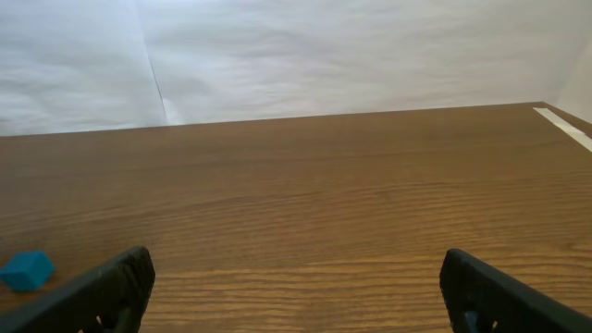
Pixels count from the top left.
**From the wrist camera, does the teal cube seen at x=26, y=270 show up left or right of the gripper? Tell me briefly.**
Left!

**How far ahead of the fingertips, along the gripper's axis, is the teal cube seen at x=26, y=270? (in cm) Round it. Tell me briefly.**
Still 13 cm.

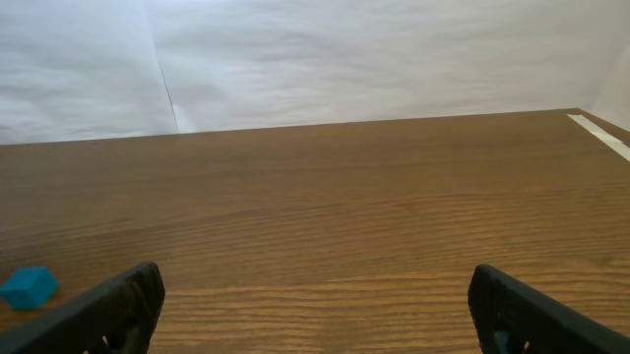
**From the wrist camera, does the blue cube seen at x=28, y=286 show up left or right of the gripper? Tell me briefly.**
Left!

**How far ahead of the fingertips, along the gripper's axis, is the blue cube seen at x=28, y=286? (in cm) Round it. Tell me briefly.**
Still 13 cm.

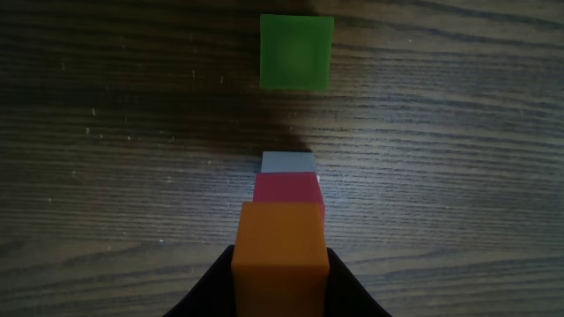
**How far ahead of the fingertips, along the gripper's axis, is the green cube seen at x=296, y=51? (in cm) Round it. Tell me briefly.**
Still 4 cm.

